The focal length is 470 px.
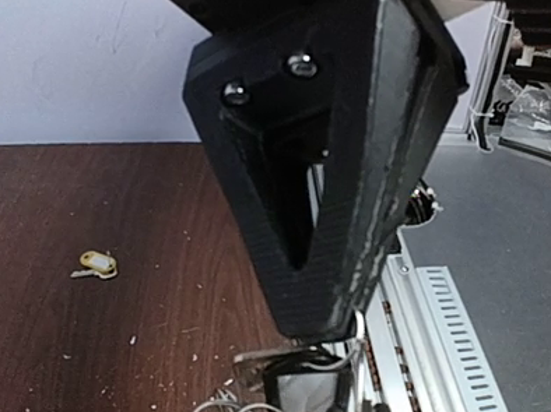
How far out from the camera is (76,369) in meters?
0.401

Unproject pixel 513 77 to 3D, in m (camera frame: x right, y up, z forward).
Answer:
(0.609, 0.333, 1.071)

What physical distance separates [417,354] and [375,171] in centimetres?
37.5

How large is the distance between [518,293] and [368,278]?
0.462 m

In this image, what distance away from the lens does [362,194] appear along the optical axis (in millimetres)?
96

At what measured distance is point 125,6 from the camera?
2.105ft

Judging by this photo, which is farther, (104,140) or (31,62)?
(104,140)

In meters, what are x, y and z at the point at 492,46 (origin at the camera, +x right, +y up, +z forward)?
(0.344, 0.257, 0.668)

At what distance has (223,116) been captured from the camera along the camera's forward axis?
121 mm

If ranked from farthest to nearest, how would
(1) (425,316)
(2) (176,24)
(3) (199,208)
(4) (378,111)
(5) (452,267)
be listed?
1. (2) (176,24)
2. (3) (199,208)
3. (5) (452,267)
4. (1) (425,316)
5. (4) (378,111)

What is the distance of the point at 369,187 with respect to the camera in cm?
9.6

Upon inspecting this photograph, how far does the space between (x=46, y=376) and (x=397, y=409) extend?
0.321 metres

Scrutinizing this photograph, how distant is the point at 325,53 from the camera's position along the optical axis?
103mm

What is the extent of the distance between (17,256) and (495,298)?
555 mm

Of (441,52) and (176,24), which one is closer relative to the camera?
(441,52)

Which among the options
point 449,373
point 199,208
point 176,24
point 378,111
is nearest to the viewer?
point 378,111

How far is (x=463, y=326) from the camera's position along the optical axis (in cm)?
44.6

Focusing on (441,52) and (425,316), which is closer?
(441,52)

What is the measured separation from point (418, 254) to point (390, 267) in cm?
4.5

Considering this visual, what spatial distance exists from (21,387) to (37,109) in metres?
0.513

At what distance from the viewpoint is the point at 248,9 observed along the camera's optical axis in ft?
0.381

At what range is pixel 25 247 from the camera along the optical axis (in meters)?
0.524

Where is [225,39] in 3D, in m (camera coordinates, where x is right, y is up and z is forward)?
(-0.015, 0.046, 0.126)
